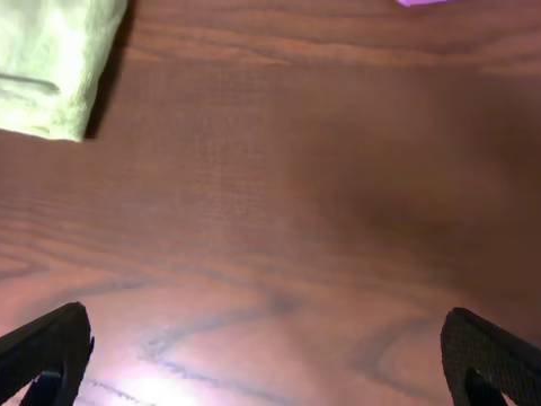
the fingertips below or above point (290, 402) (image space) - above
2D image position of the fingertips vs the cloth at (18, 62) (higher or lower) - lower
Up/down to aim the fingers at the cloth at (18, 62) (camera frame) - up
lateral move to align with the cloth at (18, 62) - 20.3 centimetres to the left
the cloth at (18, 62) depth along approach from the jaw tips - 24.6 centimetres
